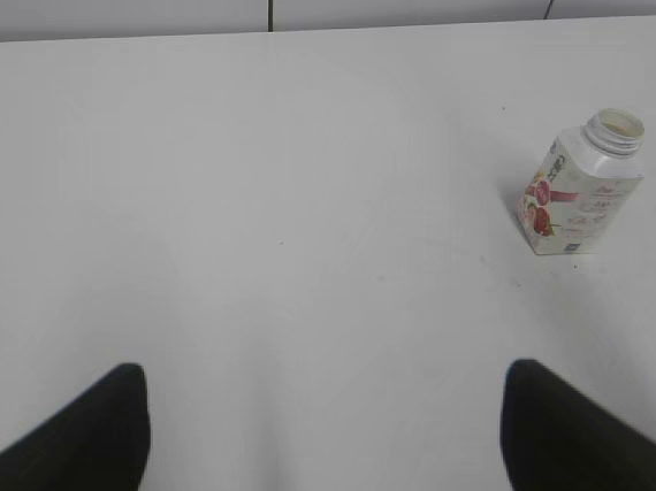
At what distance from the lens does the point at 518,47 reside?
71.9 cm

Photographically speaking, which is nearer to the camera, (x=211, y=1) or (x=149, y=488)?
(x=149, y=488)

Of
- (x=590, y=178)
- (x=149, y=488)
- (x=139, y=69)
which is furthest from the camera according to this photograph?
(x=139, y=69)

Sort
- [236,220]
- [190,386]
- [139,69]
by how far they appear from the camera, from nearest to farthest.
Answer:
1. [190,386]
2. [236,220]
3. [139,69]

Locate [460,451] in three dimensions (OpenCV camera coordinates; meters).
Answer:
(0.085, 0.131, 0.368)

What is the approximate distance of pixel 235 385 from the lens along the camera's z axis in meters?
0.383

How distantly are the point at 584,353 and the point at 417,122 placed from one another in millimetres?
287

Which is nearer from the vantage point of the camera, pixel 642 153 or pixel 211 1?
pixel 642 153

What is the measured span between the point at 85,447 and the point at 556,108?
64.3 centimetres

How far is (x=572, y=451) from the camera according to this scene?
93 millimetres

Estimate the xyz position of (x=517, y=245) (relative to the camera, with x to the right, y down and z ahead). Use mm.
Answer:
(162, 0, 492)

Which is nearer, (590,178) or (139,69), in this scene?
(590,178)

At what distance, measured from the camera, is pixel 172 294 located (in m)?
0.428

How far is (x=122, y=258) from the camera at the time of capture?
1.465 ft

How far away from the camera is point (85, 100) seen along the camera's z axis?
22.75 inches

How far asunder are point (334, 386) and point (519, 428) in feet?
0.938

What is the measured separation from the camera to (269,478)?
34.6cm

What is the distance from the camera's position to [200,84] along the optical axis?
0.614 metres

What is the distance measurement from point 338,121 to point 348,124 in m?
0.010

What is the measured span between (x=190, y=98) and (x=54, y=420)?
21.47 inches

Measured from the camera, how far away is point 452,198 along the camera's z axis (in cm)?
52.5

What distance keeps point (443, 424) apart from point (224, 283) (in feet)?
0.620

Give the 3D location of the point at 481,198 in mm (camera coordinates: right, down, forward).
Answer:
(142, -44, 528)
